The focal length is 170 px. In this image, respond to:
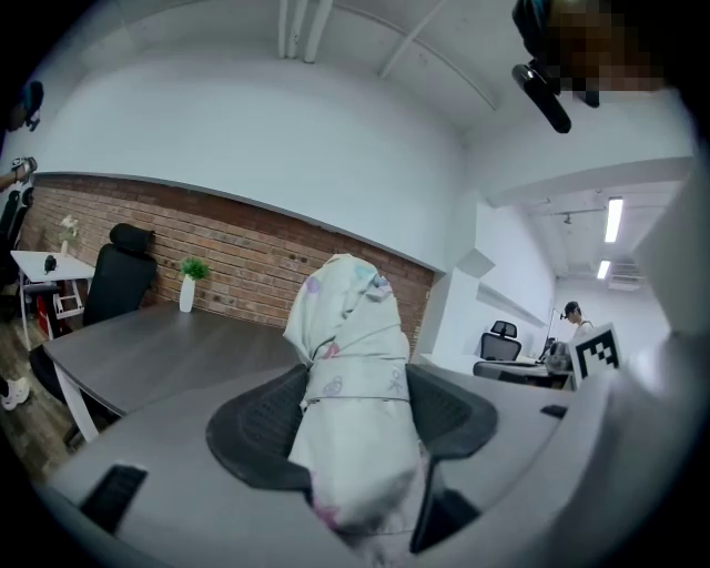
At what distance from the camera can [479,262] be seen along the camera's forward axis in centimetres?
120.6

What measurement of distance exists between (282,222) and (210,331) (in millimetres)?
714

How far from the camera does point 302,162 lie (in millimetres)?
822

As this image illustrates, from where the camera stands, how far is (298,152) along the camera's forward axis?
0.81 m

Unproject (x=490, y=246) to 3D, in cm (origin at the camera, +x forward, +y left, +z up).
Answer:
(118.4, -117.0, 33.0)

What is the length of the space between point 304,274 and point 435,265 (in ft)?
3.17

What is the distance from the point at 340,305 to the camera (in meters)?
0.10

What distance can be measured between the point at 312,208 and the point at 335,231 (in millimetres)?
205

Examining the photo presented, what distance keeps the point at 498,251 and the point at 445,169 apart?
35.22 inches

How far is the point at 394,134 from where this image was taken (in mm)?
1021

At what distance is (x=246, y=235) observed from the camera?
87.4 cm

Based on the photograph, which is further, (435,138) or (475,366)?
(435,138)

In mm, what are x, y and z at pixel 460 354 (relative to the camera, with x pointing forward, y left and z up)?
(1355, -1003, -651)

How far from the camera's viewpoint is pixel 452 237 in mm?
1275

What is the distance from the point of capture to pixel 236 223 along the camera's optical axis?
845 mm

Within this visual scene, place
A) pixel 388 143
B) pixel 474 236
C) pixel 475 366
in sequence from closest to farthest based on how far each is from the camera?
1. pixel 475 366
2. pixel 388 143
3. pixel 474 236

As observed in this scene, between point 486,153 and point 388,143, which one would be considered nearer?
point 388,143
